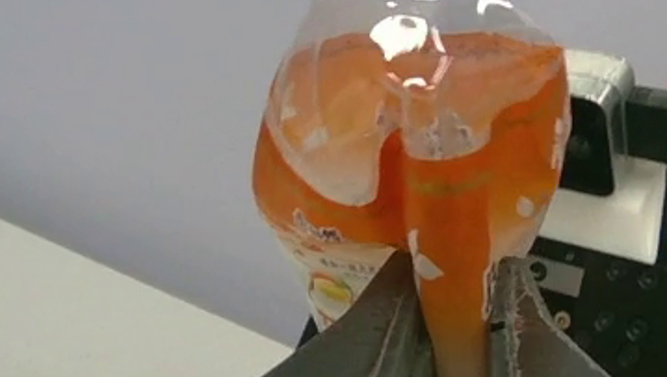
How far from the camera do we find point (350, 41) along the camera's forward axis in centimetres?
12.2

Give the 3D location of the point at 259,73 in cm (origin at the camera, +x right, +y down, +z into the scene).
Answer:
(-6.8, -11.3, 81.6)

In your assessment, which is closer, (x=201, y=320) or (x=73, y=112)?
(x=201, y=320)

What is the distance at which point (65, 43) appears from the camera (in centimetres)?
87.0

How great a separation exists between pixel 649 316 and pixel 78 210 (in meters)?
0.783

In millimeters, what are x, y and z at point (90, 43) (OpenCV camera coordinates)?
(-237, -145, 862)

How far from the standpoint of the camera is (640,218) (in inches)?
9.35

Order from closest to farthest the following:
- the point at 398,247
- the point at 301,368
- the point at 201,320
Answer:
the point at 301,368 < the point at 398,247 < the point at 201,320

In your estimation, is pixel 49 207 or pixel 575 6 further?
pixel 49 207

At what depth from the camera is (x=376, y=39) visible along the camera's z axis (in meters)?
0.121

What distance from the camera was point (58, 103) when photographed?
2.923ft

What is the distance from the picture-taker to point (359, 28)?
12.2 cm

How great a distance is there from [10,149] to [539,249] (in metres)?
0.788

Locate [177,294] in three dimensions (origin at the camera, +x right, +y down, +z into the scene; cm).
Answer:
(-16.0, 11.3, 90.6)

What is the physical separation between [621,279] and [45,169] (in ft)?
2.592

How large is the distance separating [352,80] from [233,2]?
70.9 centimetres

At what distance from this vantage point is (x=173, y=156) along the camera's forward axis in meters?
0.868

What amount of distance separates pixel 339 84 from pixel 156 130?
30.11 inches

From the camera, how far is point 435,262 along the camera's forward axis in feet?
0.391

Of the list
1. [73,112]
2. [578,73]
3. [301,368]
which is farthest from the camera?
[73,112]

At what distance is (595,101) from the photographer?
0.222 metres

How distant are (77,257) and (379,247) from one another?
2.535 ft

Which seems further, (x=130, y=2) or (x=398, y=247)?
(x=130, y=2)
